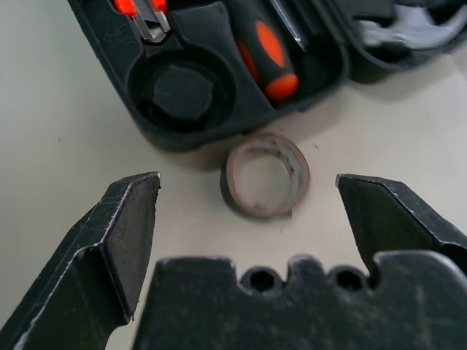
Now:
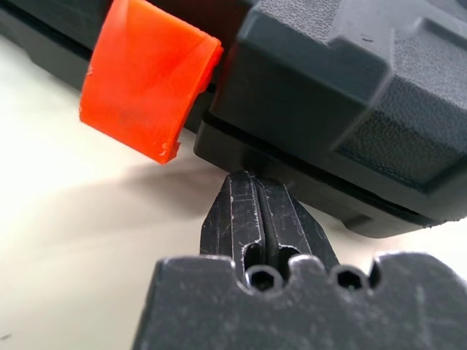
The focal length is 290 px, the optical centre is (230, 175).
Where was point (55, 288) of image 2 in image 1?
[60, 133]
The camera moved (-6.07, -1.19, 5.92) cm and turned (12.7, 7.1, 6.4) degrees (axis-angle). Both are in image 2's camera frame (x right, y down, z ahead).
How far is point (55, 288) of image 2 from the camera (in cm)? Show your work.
In image 1: (60, 133)
Lens distortion: small
Without the rotation = (60, 133) rotated by (-12.7, -7.1, -6.4) degrees = (7, 220)
Disparity in y = 220 - 288 = -68 px
Pixels from centre = 220 - 175 = 45 px
Depth = (focal length * move down - pixels from centre * move ahead) / disparity = (290 * (-1.19) - 45 * 5.92) / (-68) = (-345.1 - 266.4) / (-68) = -611.5 / (-68) = 9.0 cm
